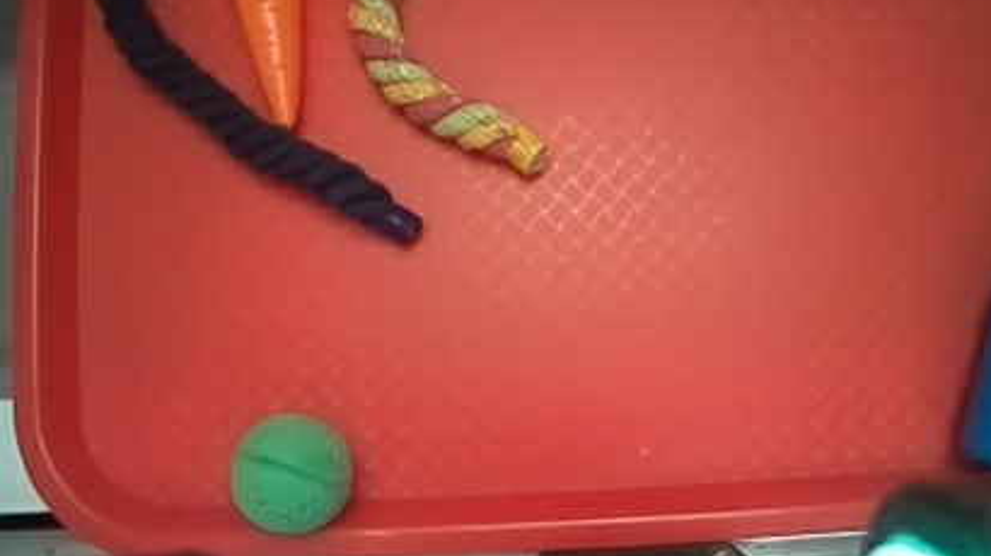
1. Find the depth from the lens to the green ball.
Approximately 27.1 centimeters.
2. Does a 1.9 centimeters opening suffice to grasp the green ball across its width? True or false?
False.
